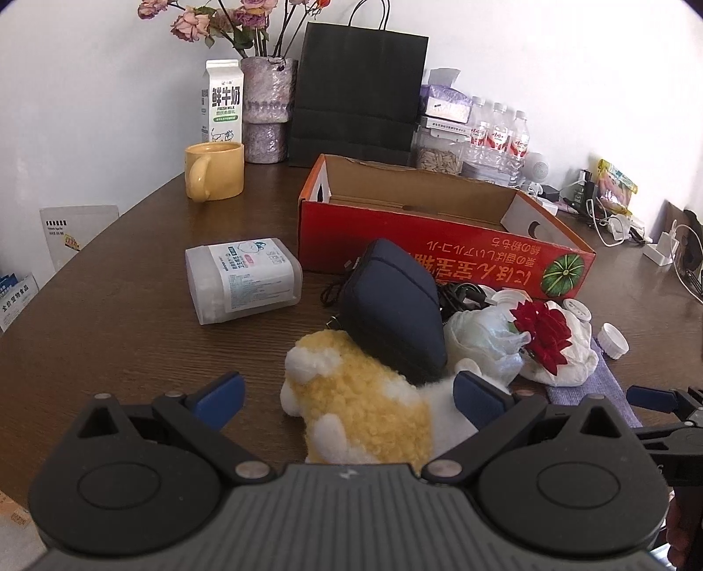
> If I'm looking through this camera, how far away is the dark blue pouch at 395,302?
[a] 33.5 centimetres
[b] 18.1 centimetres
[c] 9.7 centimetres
b
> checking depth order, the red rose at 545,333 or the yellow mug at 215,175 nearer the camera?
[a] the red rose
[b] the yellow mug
a
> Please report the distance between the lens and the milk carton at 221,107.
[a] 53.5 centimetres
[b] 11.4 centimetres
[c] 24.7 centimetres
a
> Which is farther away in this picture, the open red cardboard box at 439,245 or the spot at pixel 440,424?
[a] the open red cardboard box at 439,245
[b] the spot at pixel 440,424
a
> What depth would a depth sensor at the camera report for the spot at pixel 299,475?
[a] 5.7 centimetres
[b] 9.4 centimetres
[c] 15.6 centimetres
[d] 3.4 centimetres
a
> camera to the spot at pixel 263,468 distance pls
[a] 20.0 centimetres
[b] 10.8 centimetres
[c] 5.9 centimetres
c
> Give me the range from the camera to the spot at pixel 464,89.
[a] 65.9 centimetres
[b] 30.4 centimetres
a
